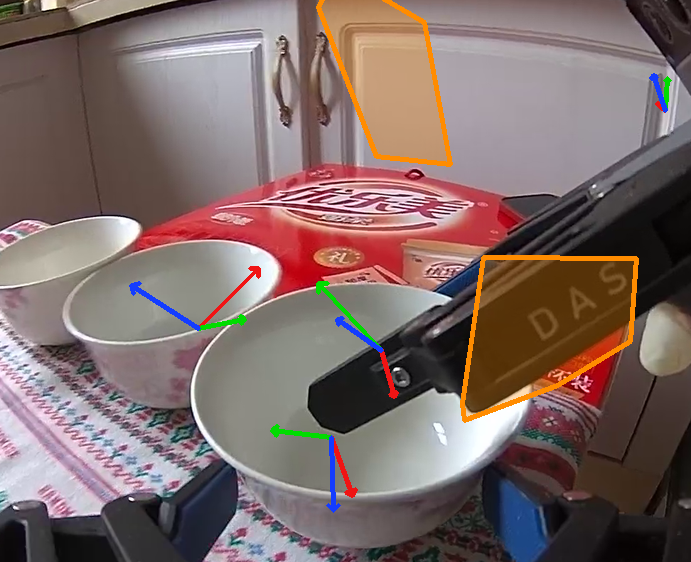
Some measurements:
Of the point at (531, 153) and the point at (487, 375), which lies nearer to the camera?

the point at (487, 375)

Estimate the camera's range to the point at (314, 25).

approx. 72.8 centimeters

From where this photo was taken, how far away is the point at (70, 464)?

approx. 20.8 centimeters

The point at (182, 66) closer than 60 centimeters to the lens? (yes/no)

no

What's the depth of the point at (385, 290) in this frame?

approx. 20.5 centimeters

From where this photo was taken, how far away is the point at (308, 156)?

approx. 81.7 centimeters

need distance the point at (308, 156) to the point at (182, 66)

approx. 31.4 centimeters

